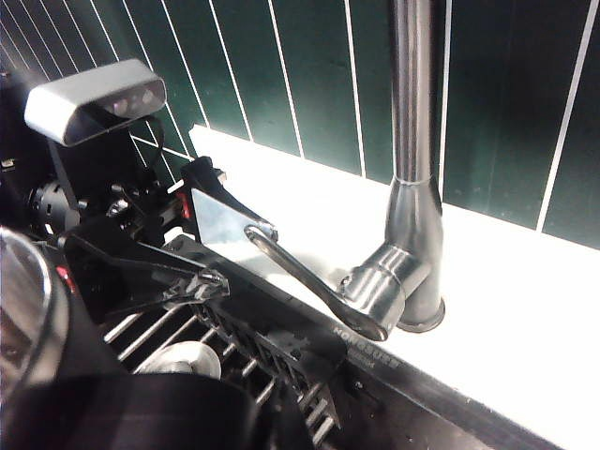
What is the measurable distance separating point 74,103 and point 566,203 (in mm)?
308

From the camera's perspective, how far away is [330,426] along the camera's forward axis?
0.363m

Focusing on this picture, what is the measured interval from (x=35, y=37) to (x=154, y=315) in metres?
0.566

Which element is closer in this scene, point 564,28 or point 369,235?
point 564,28

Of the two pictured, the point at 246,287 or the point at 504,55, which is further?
the point at 246,287

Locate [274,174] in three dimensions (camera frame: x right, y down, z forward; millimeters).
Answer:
(-36, -56, 488)

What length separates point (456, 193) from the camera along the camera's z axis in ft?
1.153

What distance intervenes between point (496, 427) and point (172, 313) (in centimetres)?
32.5

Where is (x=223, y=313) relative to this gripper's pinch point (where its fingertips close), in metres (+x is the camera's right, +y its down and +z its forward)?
(-0.066, 0.046, 0.296)

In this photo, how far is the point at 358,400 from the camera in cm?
35.3

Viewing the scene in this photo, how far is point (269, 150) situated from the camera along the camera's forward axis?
1.588 feet

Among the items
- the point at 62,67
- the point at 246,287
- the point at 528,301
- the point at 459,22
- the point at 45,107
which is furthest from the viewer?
the point at 62,67

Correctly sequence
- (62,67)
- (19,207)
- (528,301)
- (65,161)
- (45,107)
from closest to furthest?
(45,107)
(65,161)
(19,207)
(528,301)
(62,67)

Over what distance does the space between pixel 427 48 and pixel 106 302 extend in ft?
0.722

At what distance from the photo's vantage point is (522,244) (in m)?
0.326

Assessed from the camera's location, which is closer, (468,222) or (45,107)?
(45,107)

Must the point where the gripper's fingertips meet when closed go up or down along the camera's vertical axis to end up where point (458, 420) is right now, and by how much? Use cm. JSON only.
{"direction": "down", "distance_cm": 9.3}

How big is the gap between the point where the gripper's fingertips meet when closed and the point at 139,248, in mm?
166

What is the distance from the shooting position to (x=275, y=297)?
386 millimetres

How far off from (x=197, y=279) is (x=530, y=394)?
0.775 feet

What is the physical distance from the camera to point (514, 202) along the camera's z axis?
32.1 centimetres

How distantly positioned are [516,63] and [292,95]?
203mm

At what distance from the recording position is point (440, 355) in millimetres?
324

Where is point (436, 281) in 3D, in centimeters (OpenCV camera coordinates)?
(9.7, 4.3, 31.5)

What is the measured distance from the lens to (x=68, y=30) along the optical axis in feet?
2.040

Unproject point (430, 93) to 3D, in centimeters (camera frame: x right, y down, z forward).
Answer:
(6.4, -6.6, 21.7)

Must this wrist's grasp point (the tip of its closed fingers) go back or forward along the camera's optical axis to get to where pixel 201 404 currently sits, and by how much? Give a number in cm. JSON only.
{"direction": "back", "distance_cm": 1.8}
